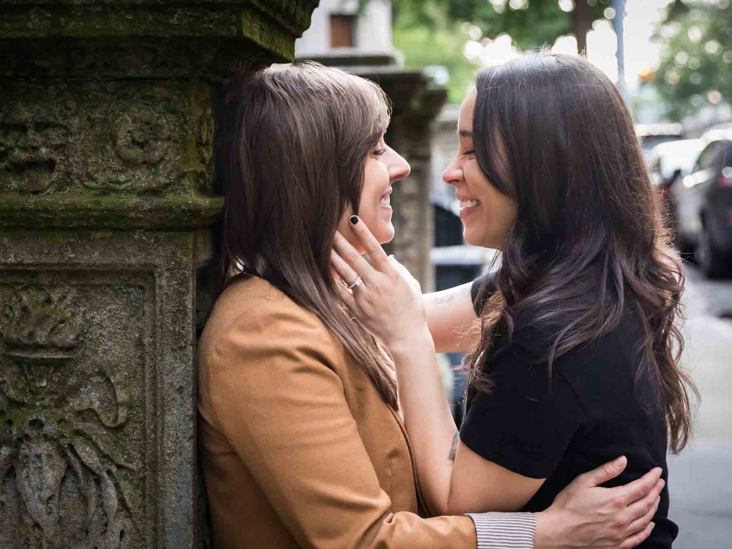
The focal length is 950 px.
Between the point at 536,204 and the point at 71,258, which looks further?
the point at 536,204

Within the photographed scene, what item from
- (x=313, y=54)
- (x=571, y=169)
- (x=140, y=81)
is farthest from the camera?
(x=313, y=54)

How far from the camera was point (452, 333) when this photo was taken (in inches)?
120

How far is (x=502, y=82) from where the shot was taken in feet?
7.57

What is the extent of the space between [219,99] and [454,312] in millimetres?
1165

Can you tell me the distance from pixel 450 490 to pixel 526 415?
27 centimetres

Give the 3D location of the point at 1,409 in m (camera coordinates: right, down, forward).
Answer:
(-0.76, 0.28, 2.00)

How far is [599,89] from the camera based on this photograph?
2.30 m

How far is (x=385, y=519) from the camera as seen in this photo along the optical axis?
1.94m

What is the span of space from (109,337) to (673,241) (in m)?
1.74

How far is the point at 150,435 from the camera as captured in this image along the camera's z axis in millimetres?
1997

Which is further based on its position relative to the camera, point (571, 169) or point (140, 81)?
point (571, 169)

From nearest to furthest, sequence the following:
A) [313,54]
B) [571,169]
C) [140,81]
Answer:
[140,81] → [571,169] → [313,54]

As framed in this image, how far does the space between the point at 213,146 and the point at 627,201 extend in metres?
1.01

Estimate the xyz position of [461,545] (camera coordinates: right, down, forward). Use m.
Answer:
(0.20, 0.58, 2.01)

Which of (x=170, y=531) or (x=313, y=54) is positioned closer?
(x=170, y=531)

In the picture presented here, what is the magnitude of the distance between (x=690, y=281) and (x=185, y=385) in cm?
1323

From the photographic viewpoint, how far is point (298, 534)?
6.34 feet

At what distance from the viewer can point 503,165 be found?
2.30 metres

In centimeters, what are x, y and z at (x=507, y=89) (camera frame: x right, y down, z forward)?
(34, -45, 229)

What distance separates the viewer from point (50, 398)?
6.53 feet

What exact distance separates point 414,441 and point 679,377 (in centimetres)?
72

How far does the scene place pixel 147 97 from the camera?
1.91 m
